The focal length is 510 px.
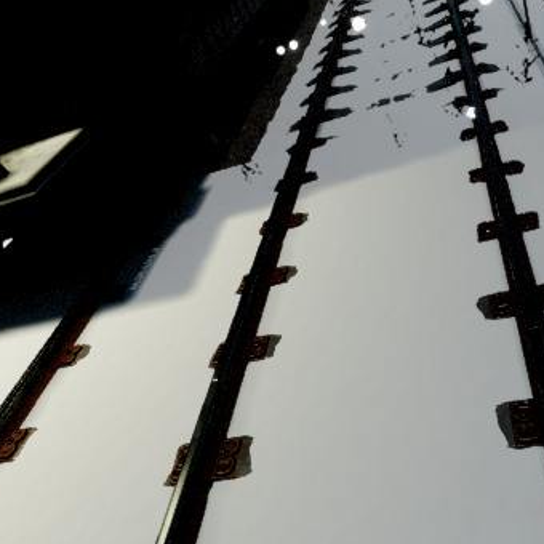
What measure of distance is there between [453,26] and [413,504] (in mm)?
6755

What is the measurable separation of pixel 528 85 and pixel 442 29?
2.94 m

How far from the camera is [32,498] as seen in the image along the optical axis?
4038 millimetres

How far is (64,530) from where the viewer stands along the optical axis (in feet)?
12.1

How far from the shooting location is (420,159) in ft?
15.8

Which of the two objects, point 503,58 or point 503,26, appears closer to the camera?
point 503,58

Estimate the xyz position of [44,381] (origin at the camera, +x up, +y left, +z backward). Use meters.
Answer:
(-0.86, 1.85, -4.90)

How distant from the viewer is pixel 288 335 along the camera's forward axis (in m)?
3.97

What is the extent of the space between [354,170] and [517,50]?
285 centimetres

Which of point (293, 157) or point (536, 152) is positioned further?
point (293, 157)

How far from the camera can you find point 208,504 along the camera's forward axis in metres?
3.30

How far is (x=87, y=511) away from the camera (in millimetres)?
3733

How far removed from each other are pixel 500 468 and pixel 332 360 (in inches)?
51.1

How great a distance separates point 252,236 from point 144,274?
1200mm

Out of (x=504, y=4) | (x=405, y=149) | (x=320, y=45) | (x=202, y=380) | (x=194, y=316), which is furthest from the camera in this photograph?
(x=320, y=45)

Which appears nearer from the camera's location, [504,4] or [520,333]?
[520,333]

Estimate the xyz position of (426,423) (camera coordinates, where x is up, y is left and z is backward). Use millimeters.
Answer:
(-832, -884, -2936)

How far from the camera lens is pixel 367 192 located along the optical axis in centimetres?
482

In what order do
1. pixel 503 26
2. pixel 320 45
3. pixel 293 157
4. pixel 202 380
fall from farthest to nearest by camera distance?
pixel 320 45, pixel 503 26, pixel 293 157, pixel 202 380

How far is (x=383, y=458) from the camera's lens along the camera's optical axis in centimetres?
294

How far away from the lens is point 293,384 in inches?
143

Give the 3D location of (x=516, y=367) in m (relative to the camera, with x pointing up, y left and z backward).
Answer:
(-0.55, -1.43, -2.90)

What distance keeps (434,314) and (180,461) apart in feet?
6.08
